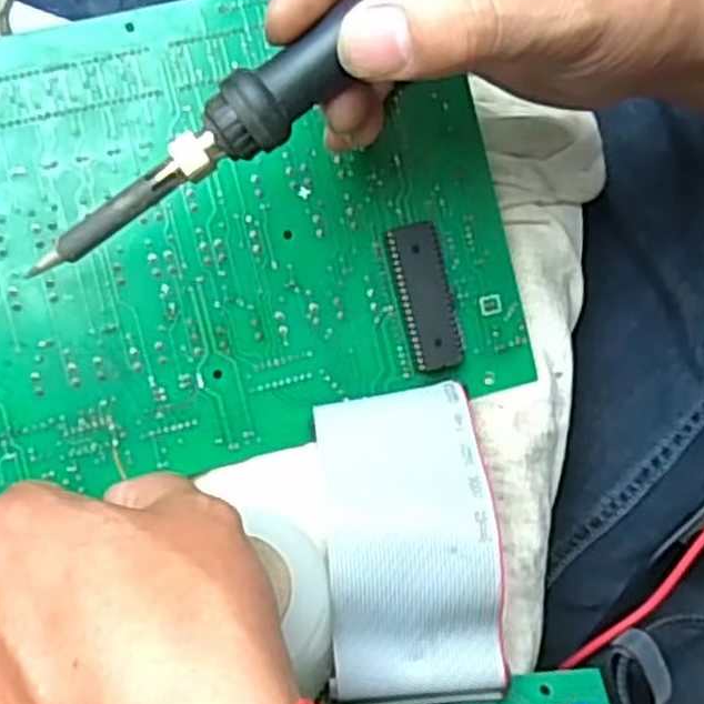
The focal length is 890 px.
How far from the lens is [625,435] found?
391 mm

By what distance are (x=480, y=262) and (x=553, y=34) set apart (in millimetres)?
108

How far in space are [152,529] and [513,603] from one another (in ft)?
0.478

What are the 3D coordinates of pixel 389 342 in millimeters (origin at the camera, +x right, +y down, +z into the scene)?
(13, -4, 322)

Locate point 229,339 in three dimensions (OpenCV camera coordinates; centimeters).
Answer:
(-4.3, -0.5, 31.1)

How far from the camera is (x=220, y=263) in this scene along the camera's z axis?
0.309 metres

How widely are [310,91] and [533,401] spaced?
0.498ft

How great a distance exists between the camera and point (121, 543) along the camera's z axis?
21.0 centimetres

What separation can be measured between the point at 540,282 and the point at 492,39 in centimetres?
13.6

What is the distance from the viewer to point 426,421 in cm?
29.3

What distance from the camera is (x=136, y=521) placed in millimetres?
219

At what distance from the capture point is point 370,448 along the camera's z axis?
285 mm

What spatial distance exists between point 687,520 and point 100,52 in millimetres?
319

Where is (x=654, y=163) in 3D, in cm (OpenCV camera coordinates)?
(13.3, -8.3, 40.2)

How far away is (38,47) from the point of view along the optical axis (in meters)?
0.294

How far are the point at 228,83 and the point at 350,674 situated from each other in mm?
175

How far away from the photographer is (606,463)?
392 millimetres

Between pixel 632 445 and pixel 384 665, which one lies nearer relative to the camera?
pixel 384 665

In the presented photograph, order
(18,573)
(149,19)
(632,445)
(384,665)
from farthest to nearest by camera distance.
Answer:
(632,445), (149,19), (384,665), (18,573)

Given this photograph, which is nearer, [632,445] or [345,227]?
[345,227]

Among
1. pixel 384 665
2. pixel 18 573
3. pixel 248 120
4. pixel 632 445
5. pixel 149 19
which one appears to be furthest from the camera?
pixel 632 445

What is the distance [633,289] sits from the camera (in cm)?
39.8
